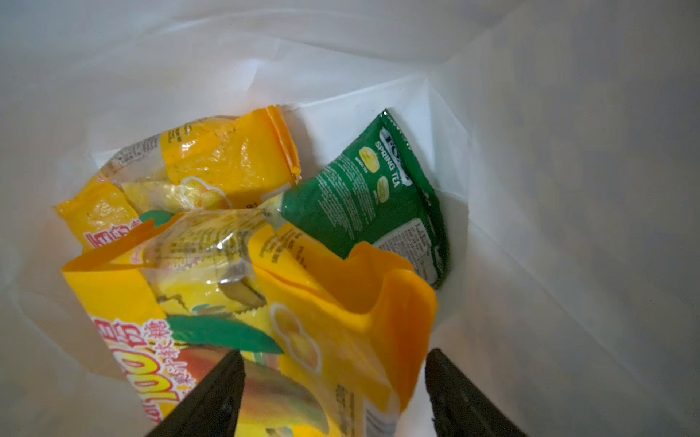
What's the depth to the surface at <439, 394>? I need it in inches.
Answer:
3.2
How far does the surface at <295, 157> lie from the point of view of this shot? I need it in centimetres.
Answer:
15.9
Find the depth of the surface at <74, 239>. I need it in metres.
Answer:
0.185
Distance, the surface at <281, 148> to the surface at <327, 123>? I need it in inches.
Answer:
1.6
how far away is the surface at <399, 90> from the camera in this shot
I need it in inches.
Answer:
6.5
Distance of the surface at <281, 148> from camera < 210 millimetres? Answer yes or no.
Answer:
yes
